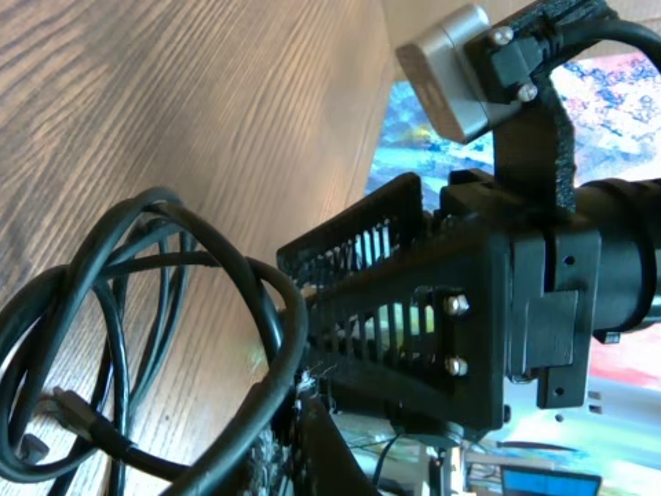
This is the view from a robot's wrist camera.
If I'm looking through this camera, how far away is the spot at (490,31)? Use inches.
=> 5.6
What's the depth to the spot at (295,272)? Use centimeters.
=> 21.8
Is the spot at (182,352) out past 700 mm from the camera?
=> No
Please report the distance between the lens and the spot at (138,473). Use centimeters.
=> 23.5
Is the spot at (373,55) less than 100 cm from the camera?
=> Yes
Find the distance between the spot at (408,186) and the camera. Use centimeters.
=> 21.0
